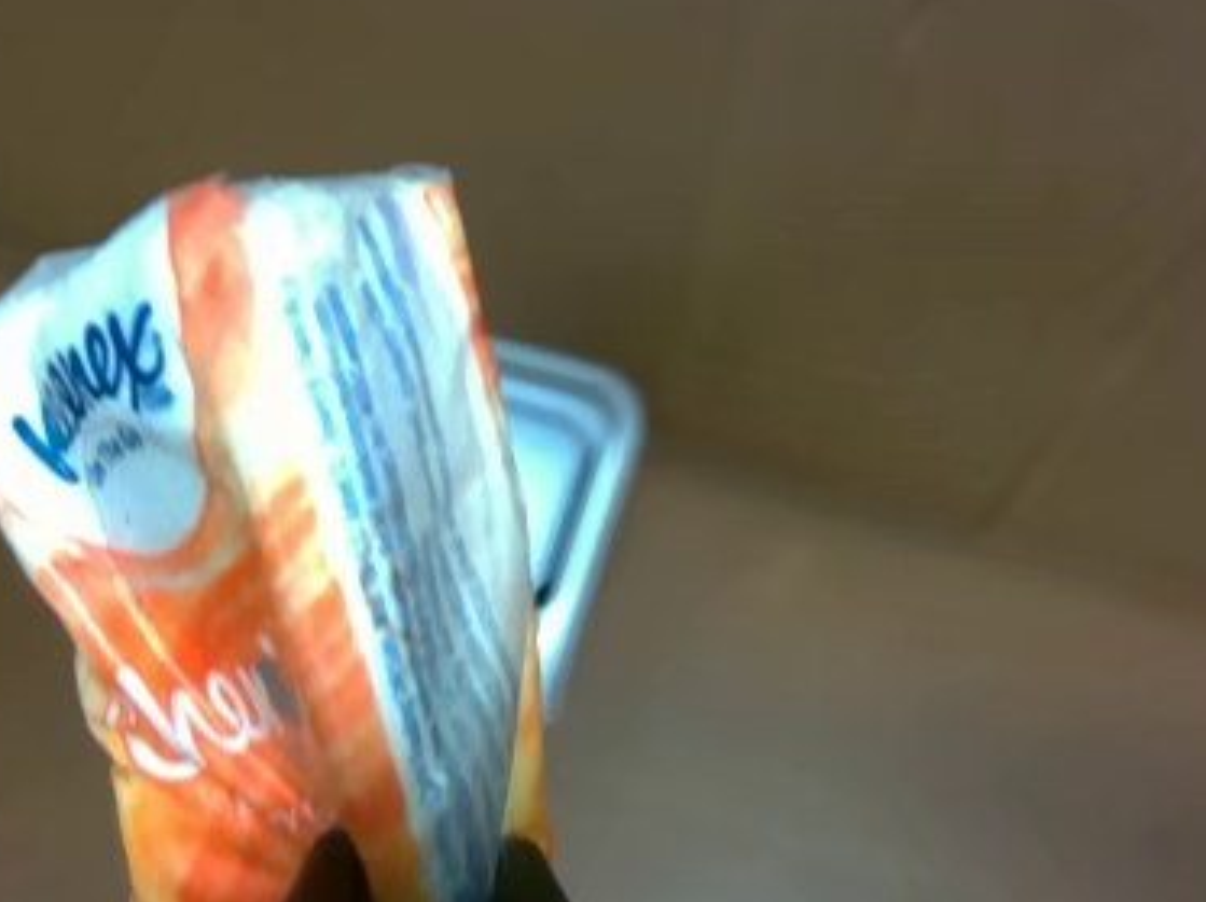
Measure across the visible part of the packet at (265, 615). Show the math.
Real size ≈ 4.5 cm
Endpoints: (81, 692), (517, 511)
Size in pixels = √((517 − 81)² + (692 − 511)²) = 472 px
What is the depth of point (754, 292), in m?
0.364
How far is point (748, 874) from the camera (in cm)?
37.8
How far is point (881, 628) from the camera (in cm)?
43.1
